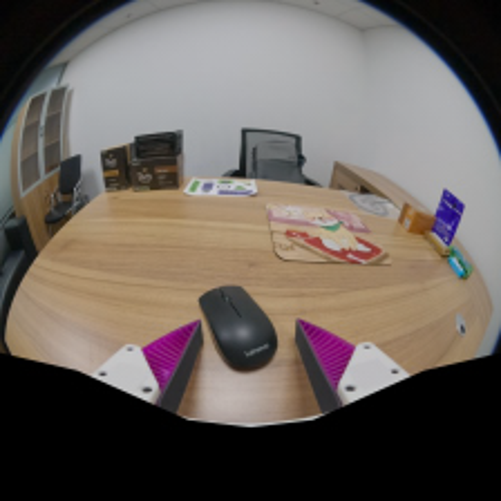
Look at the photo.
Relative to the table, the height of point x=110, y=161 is 10 cm.
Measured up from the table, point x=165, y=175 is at 4 cm.
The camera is 20 cm above the table.
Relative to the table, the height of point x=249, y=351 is 3 cm.
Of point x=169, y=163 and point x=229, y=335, point x=229, y=335 is lower.
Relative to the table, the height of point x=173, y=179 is 3 cm.
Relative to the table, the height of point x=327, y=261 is 0 cm.
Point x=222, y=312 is 3 cm above the table.
